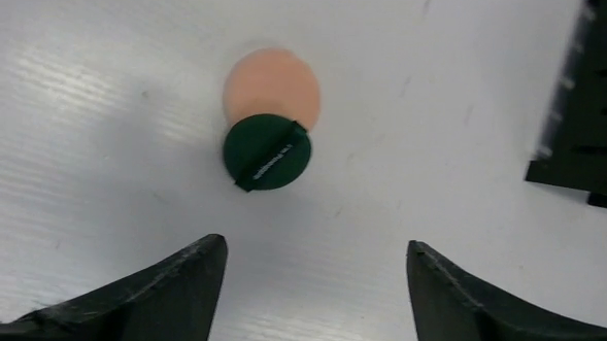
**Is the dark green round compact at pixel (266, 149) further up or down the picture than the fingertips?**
Up.

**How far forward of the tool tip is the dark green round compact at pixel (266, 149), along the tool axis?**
9.0 cm.

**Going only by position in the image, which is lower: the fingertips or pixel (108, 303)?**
Pixel (108, 303).

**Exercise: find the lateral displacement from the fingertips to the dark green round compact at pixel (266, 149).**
Left 3.1 cm.

